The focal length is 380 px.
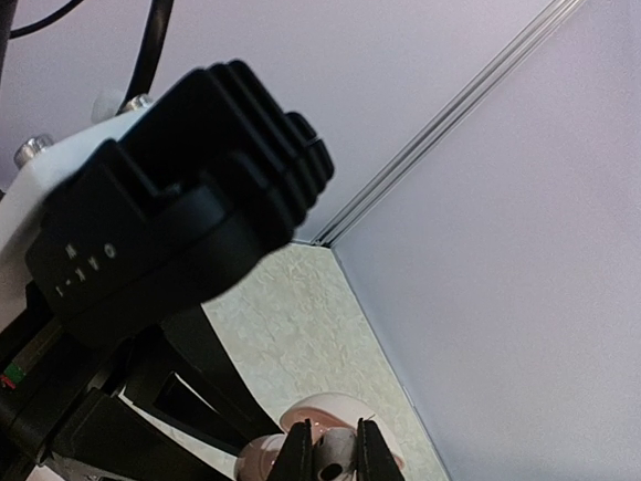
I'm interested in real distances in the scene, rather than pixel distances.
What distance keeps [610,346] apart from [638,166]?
0.933ft

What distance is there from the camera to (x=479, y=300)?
1.983ft

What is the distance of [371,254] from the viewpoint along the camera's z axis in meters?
0.773

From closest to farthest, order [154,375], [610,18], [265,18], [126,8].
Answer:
1. [154,375]
2. [126,8]
3. [265,18]
4. [610,18]

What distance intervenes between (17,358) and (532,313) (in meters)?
0.633

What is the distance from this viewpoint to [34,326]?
75 millimetres

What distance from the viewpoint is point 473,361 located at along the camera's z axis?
59.2 centimetres

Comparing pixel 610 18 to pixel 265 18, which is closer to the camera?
pixel 265 18

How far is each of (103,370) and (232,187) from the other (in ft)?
0.255

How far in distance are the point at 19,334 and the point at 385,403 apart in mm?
612

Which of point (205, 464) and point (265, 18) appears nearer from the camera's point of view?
point (205, 464)

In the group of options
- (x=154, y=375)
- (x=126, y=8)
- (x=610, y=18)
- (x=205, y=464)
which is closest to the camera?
(x=205, y=464)

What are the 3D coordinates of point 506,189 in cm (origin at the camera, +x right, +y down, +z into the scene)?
(32.2, -8.9, 59.5)

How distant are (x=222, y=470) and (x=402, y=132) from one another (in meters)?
0.629

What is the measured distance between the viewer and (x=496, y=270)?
590 millimetres

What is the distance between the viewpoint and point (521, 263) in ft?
1.844

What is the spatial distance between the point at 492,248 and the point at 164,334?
60.6 cm

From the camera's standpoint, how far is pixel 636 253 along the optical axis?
43.1 cm

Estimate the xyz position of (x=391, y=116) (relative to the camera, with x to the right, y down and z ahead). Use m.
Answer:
(0.127, -0.221, 0.642)

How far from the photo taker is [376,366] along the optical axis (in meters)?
0.646

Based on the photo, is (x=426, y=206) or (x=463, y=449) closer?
(x=463, y=449)

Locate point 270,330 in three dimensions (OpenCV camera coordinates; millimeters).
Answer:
(-75, 133, 547)

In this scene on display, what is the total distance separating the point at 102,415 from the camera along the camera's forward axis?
7.4cm
